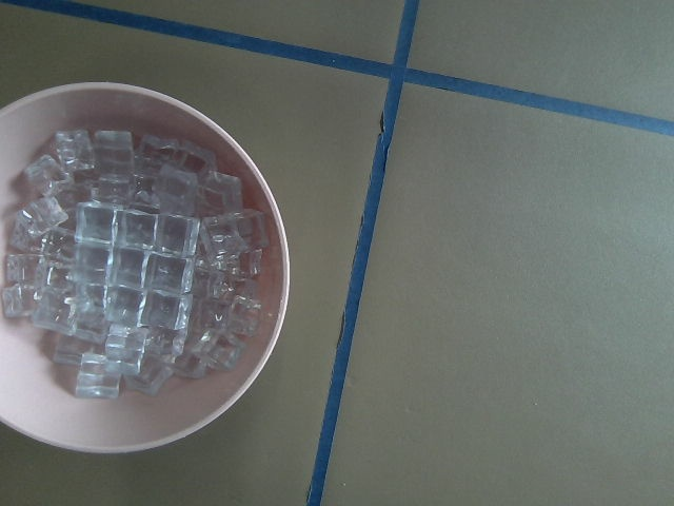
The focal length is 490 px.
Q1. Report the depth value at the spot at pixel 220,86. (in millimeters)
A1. 352 mm

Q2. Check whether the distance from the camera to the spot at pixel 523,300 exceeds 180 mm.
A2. Yep

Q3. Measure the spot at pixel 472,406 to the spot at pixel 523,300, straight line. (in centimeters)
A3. 8.9 cm

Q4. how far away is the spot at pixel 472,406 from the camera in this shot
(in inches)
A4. 14.6 in

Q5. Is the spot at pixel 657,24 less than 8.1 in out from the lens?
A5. Nope

